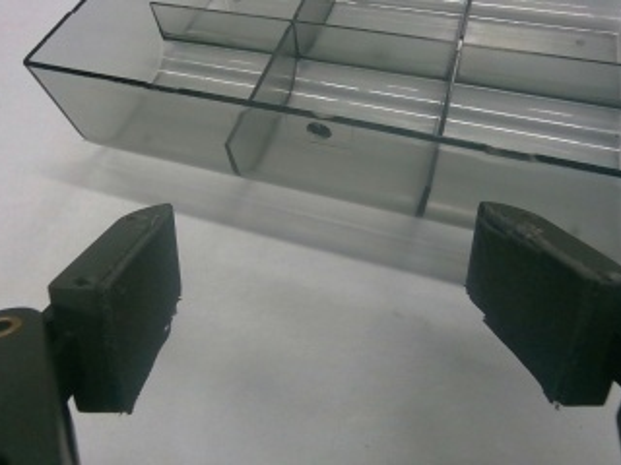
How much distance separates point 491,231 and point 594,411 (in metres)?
0.065

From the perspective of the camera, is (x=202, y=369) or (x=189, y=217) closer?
(x=202, y=369)

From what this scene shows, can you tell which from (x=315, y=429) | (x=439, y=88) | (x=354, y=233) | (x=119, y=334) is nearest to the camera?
(x=119, y=334)

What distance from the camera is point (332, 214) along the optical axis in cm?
14.3

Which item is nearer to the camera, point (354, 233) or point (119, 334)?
point (119, 334)

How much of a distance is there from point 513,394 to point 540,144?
0.085 meters

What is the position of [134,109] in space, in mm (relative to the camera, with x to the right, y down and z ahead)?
(-52, -36, 122)

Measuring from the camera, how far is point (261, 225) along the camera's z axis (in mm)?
142

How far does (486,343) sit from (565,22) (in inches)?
5.67

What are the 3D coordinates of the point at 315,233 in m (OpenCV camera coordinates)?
(0.001, 0.000, 0.140)

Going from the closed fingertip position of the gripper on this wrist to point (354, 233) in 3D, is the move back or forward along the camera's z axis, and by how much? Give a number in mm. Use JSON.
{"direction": "forward", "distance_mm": 26}

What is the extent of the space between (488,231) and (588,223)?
0.101 ft

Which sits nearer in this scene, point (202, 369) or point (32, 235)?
point (202, 369)

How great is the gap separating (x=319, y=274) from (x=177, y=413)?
0.186ft

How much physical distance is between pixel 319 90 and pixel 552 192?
0.312 feet

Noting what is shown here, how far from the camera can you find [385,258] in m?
0.134

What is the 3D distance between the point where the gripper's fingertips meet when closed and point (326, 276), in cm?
2.1

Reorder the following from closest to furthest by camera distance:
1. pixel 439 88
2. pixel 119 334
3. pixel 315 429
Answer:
pixel 119 334 → pixel 315 429 → pixel 439 88

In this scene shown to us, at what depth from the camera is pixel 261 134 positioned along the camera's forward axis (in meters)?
0.114

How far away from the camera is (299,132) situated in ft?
0.355

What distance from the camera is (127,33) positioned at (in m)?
0.154

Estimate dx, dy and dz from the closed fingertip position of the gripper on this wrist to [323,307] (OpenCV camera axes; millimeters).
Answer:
(-1, 16, 15)

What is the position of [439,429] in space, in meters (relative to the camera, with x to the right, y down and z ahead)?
(0.033, 0.051, 0.111)

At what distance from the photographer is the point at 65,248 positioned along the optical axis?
14.1 cm

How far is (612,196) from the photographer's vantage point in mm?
95

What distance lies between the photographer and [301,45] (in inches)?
6.36

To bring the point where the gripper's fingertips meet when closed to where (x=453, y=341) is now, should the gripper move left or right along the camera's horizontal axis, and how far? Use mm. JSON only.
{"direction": "right", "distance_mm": 36}
